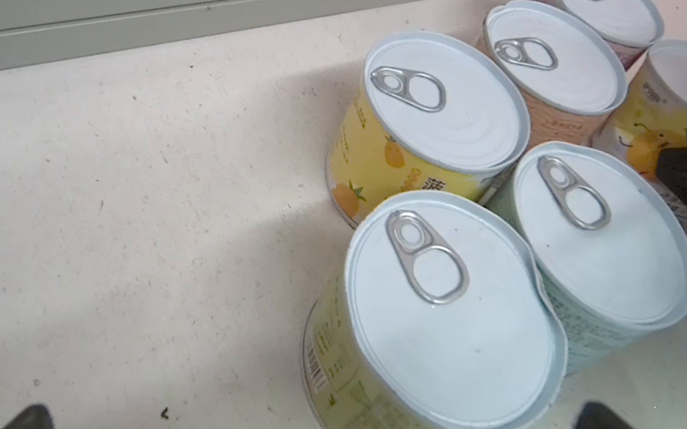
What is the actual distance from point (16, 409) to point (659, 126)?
0.315m

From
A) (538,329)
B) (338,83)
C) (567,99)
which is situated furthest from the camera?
(338,83)

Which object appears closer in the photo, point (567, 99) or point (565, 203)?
point (565, 203)

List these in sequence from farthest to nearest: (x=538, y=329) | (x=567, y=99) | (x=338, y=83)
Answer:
(x=338, y=83)
(x=567, y=99)
(x=538, y=329)

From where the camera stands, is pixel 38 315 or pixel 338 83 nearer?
pixel 38 315

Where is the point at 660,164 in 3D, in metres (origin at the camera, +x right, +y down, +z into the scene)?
(0.163, -0.027, 0.282)

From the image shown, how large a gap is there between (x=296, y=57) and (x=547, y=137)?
0.461ft

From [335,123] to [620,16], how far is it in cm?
17.7

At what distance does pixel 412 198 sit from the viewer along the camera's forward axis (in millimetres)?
191

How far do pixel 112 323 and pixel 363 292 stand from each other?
0.099m

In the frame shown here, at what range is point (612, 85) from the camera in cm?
26.4

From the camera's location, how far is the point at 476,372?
167 millimetres

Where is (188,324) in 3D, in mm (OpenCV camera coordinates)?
(-61, 38, 207)

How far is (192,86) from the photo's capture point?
263 millimetres

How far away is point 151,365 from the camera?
196mm

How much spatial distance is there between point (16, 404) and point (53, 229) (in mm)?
61

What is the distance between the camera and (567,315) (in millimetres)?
196

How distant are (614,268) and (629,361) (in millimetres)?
78

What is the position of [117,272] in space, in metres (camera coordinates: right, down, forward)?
(-0.090, 0.020, 0.208)

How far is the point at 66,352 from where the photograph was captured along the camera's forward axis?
0.190 meters

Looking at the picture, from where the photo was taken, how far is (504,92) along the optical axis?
0.777ft

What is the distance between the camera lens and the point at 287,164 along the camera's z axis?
258 mm

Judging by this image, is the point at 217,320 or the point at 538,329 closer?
the point at 538,329
